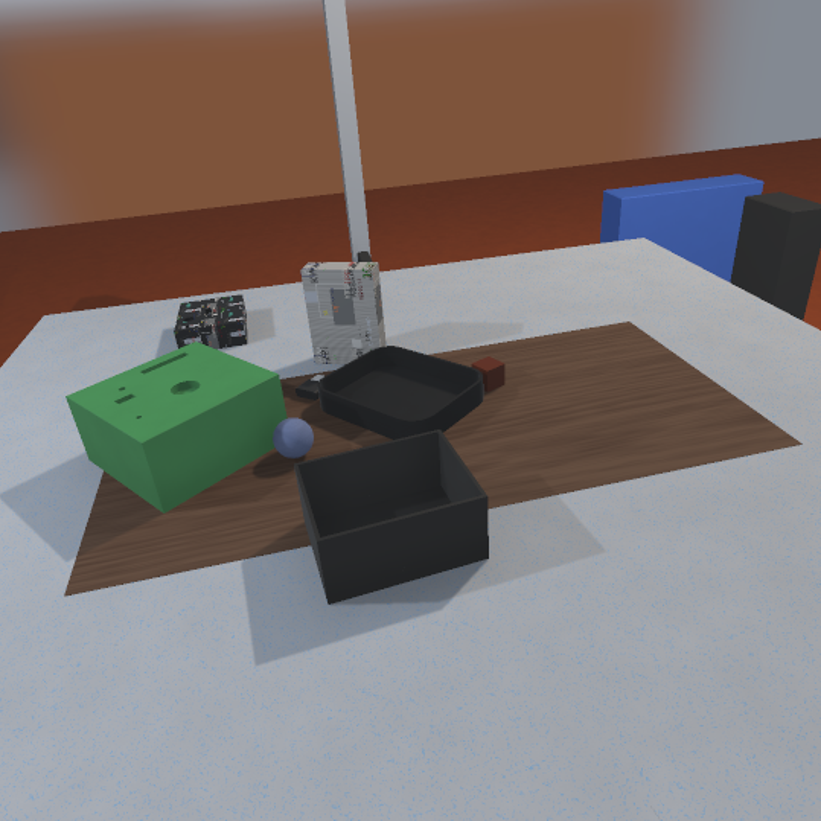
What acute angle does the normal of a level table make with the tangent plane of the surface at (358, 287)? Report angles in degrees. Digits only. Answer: 0
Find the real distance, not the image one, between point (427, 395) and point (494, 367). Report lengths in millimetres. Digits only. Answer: 81
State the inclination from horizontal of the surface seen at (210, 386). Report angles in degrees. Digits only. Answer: 0
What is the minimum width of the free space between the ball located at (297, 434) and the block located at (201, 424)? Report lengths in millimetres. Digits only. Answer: 8
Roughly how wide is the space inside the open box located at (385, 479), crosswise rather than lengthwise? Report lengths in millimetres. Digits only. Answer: 94
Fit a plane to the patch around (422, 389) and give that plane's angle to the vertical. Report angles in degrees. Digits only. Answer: 90
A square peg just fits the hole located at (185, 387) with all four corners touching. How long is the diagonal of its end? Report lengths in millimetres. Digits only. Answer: 28
